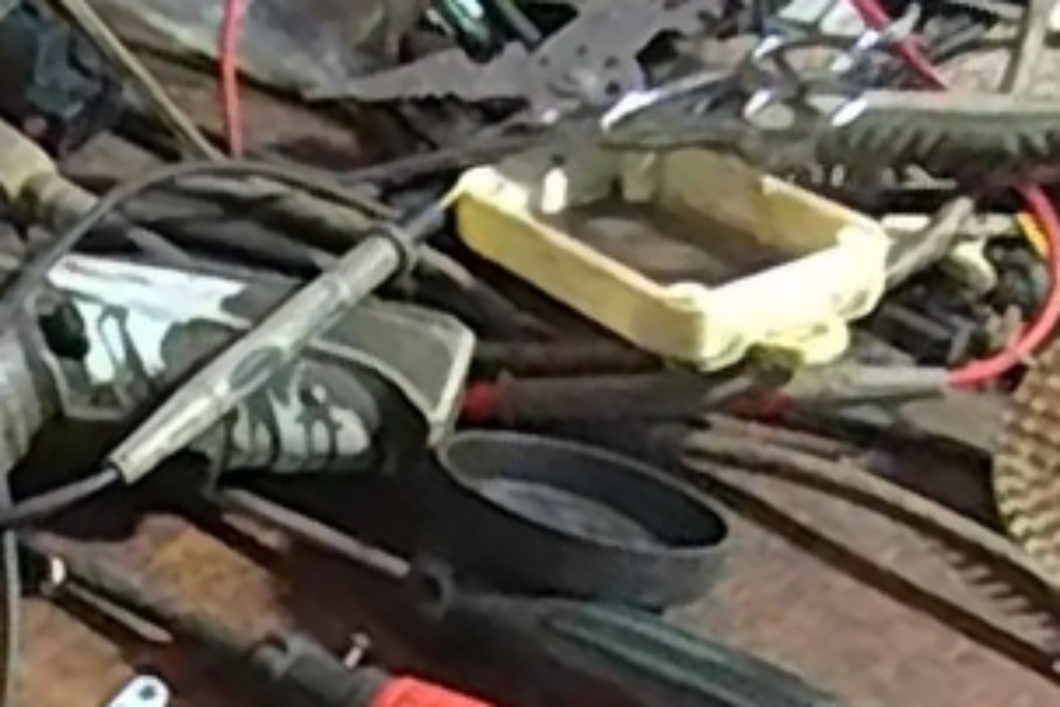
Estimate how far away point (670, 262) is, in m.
0.456
